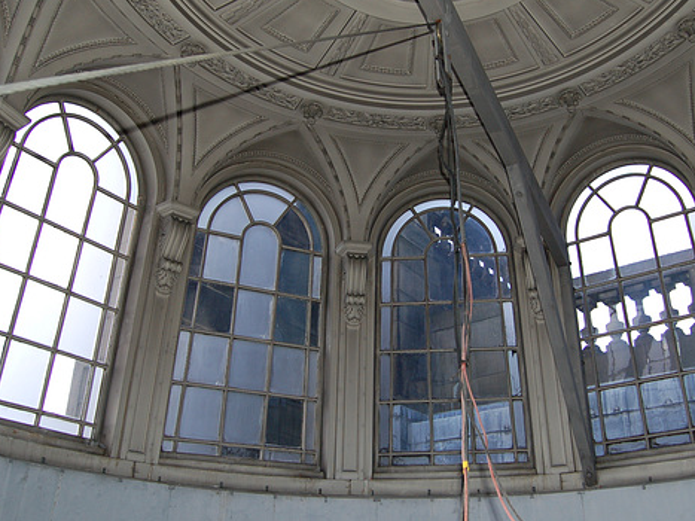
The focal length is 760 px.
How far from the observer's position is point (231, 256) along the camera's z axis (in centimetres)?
819

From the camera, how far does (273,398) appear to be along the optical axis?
7694 millimetres

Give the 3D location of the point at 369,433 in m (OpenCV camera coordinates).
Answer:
(0.22, 1.72, 7.61)

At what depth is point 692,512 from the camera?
20.3ft

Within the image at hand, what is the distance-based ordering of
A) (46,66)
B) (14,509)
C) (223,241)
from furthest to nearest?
(223,241) > (46,66) > (14,509)

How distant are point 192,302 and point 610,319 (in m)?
4.25

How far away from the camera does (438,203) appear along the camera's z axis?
892 cm

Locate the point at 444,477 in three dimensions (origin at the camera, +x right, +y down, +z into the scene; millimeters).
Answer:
(930, 2075, 7326)

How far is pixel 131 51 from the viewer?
7.45m

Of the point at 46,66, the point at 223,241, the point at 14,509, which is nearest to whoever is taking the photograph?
the point at 14,509

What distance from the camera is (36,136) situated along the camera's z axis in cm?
714

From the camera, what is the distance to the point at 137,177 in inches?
316

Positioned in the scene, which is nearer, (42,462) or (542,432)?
(42,462)

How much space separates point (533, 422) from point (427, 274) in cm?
200

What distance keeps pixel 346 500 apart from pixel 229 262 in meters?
2.73

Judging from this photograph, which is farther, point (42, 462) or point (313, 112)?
point (313, 112)

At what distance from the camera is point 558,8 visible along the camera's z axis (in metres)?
7.43

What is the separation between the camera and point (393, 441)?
304 inches

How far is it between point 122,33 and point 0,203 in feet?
6.43

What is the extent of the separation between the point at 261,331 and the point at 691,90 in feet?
16.5

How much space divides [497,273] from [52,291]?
450 centimetres

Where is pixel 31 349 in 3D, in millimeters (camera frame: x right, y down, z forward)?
(-2657, 746, 6651)

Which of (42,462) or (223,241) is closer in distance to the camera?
(42,462)
